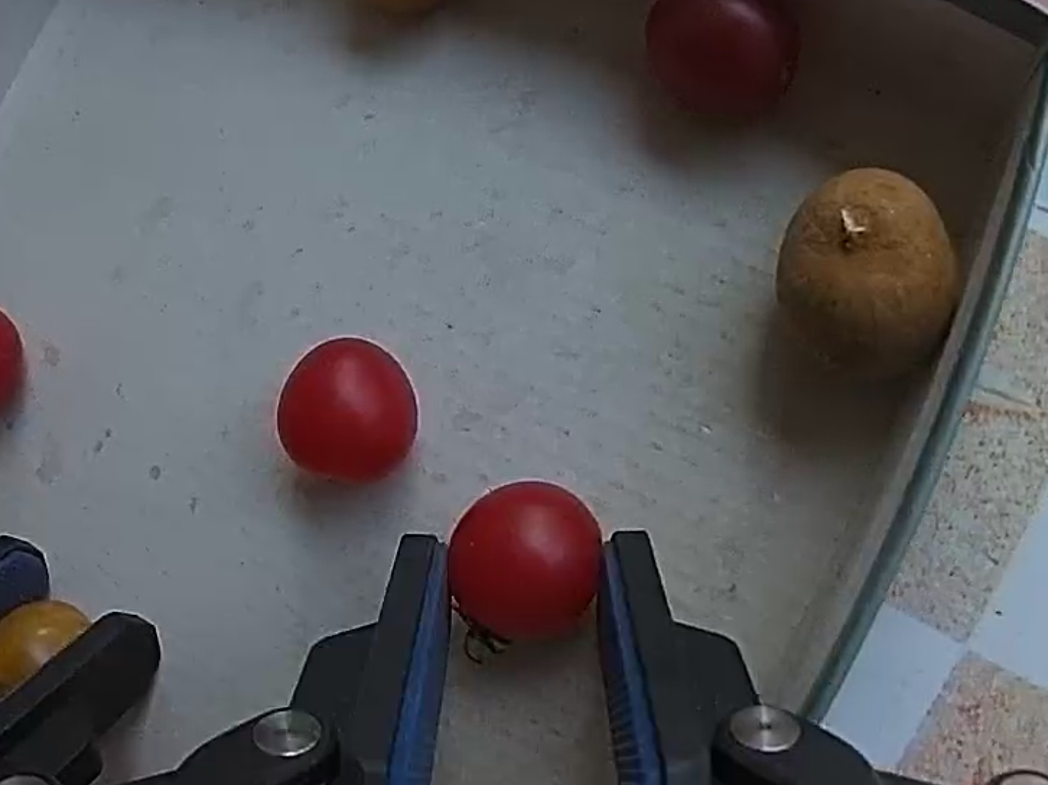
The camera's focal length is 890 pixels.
Prompt: Please work out how wide the red tomato at (342, 413) is. (in mm) Number only.
Response: 21

Prompt: Which has the larger distance to the camera, the red tomato at (342, 413) or the shallow white tray at (134, 126)?
Response: shallow white tray

Prompt: Give me the range from the camera to the brown fruit at (865, 276). (in mm) Number only.
Response: 105

